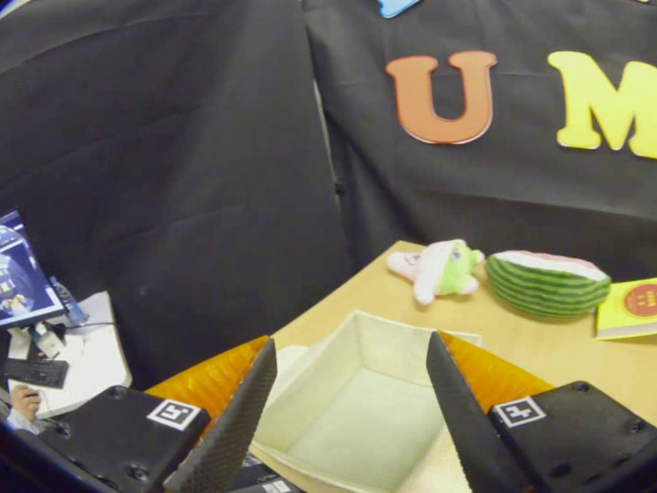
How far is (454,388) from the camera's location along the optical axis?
0.096 meters

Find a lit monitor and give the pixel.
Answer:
(4, 269)

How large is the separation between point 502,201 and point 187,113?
934mm

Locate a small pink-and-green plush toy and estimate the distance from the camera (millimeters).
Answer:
(438, 266), 634 millimeters

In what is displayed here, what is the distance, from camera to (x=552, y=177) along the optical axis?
0.576 metres

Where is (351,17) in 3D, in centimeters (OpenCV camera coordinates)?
(5.8, -84.2, 65.7)

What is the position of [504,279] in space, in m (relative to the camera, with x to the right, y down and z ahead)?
(0.378, 0.091, 0.548)

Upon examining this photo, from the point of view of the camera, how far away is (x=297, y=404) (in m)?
0.354

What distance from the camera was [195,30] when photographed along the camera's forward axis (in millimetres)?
551

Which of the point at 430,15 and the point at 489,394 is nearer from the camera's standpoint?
the point at 489,394

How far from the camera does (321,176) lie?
98.6cm

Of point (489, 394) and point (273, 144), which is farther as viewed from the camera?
point (273, 144)

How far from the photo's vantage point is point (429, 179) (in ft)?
2.707

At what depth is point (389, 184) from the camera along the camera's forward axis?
91.7 cm

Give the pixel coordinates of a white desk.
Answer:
(97,356)

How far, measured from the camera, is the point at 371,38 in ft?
2.213

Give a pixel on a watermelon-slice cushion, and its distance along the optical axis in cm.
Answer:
(547,283), 45.5 cm

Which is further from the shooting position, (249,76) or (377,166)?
(377,166)

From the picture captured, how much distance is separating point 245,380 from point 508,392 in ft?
0.335

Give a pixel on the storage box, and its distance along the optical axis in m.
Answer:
(352,424), 0.387 m

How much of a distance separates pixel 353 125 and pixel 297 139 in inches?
7.38

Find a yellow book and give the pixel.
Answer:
[649, 304]

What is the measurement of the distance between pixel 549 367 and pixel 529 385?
0.480 m
